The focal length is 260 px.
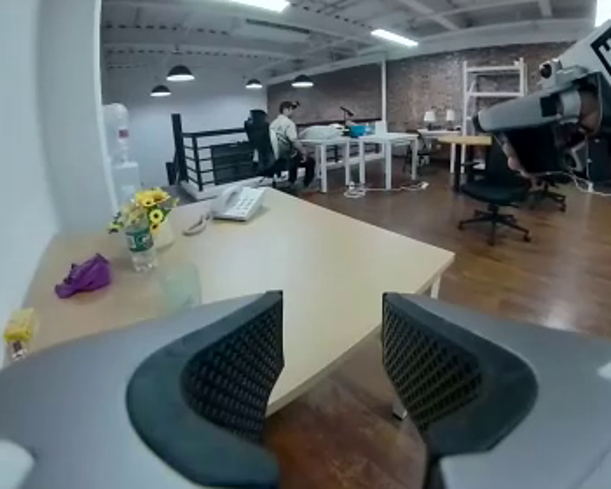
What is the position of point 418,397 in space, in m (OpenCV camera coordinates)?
(0.037, 0.055, 0.085)

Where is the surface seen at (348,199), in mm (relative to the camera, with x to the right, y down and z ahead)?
(558, -571, 3379)

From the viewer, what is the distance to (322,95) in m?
5.173

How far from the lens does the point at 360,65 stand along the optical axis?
4670 millimetres

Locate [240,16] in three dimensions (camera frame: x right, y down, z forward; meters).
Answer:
(-1.035, -3.183, 2.823)

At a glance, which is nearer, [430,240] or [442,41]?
[430,240]

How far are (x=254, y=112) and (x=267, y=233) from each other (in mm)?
2515

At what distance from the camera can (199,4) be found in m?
2.414

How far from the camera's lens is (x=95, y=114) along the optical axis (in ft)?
3.248

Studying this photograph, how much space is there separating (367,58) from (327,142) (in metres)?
2.959

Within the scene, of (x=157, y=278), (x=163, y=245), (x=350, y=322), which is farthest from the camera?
(x=163, y=245)

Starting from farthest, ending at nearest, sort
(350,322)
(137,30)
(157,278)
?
(137,30), (157,278), (350,322)

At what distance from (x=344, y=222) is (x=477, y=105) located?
4552 millimetres

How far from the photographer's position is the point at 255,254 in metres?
0.747

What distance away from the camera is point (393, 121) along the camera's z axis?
16.261 feet

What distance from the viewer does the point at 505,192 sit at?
71.90 inches

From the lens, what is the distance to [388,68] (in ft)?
14.980

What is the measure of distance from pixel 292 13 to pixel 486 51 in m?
3.478

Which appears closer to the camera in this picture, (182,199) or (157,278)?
(157,278)

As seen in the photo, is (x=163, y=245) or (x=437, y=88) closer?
(x=163, y=245)

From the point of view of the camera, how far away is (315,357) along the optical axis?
43.3 centimetres

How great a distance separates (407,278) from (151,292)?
0.590 metres

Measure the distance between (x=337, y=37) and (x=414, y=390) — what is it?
5749mm
